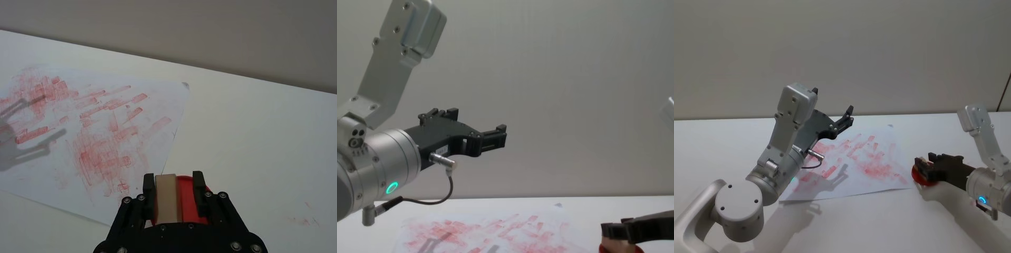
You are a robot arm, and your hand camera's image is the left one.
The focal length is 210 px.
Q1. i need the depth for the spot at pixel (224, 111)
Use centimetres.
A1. Around 26.2 cm.

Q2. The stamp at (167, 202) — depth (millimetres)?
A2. Around 153 mm.

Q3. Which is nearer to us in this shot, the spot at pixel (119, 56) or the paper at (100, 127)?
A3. The paper at (100, 127).

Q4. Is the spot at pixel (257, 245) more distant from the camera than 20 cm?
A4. No.

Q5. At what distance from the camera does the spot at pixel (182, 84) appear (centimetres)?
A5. Around 29.7 cm.

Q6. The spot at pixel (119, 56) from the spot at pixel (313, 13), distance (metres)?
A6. Around 0.268 m.

